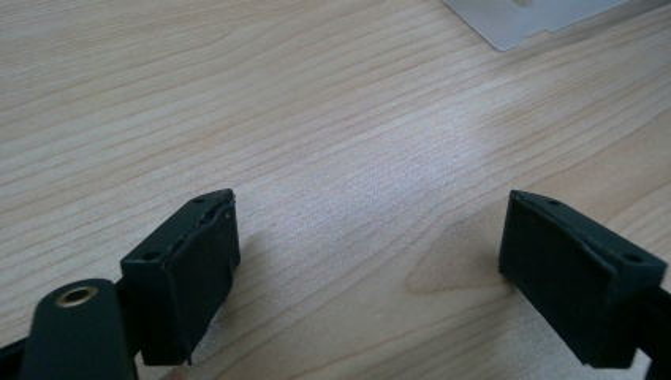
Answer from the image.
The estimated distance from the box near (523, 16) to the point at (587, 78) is four centimetres.
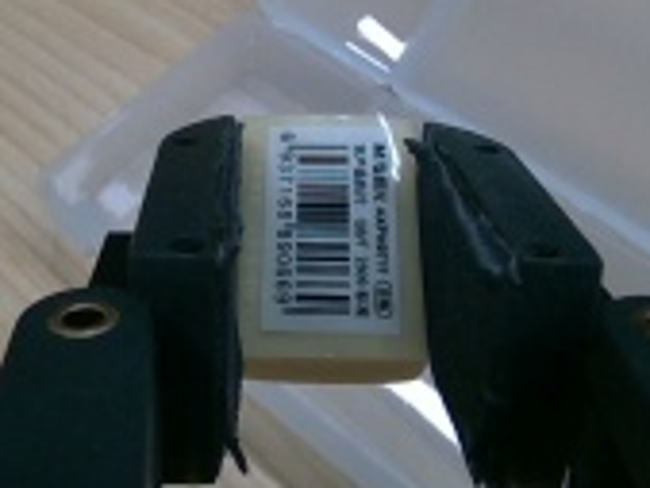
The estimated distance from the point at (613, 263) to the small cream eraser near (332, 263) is twelve centimetres.
